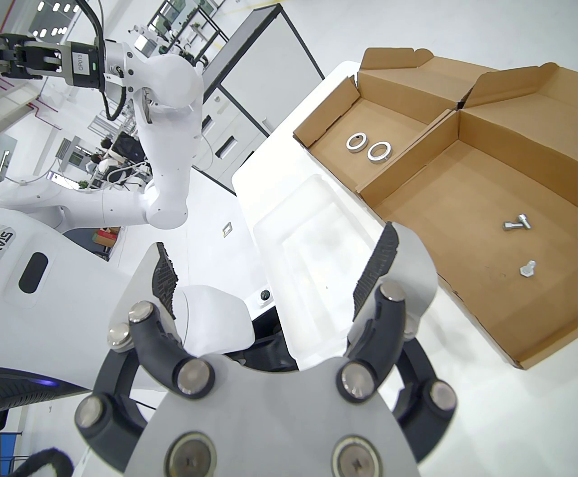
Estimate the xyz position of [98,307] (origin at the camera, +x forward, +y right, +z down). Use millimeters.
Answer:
(358, -294, 129)

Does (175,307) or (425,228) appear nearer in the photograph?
(425,228)

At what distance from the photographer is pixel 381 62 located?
1.806ft

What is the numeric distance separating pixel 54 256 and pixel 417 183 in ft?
2.09

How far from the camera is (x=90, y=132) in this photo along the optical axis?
17.161ft

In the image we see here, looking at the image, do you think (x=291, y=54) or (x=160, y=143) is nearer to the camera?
(x=160, y=143)

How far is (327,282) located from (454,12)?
7.341ft

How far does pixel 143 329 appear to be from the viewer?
0.238ft

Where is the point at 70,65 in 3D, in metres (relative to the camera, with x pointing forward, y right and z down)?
(0.256, -0.258, -0.212)

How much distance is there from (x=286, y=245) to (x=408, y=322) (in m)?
0.49

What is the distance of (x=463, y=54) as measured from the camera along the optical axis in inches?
46.76

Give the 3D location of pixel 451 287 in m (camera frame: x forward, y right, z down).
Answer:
(0.282, 0.245, 0.079)

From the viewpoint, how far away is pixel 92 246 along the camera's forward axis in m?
4.78

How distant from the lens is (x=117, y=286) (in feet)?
1.33

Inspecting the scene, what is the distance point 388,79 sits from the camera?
46.7 centimetres

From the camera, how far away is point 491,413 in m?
0.22

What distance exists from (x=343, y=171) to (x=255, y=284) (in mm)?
1398

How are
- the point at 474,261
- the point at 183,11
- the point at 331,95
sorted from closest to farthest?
the point at 474,261 → the point at 331,95 → the point at 183,11

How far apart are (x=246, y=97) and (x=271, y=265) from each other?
0.80 meters

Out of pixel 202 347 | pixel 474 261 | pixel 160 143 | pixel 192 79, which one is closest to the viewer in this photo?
pixel 474 261

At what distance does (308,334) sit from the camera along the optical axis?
422 mm
